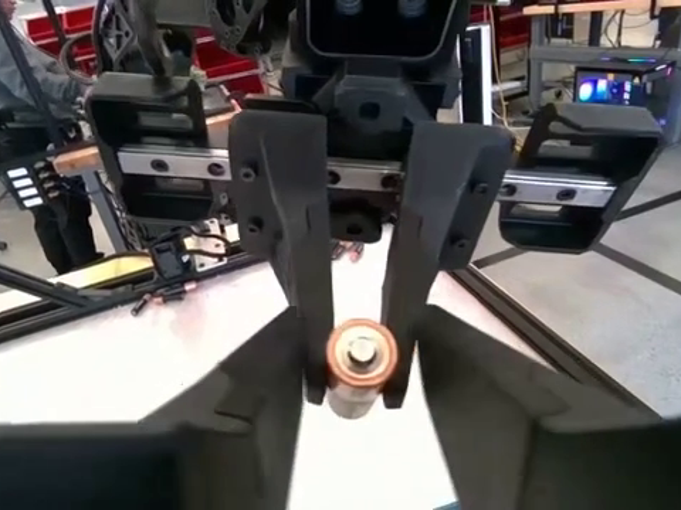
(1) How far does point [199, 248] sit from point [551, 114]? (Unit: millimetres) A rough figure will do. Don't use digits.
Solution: six hundred seventy-three millimetres
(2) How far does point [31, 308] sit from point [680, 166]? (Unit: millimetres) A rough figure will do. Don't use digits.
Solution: three thousand one hundred twenty millimetres
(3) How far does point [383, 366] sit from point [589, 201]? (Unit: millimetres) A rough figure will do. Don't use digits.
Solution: one hundred thirteen millimetres
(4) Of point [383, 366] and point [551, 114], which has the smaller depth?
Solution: point [383, 366]
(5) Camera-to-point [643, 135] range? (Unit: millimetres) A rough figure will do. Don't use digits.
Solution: one hundred forty-eight millimetres
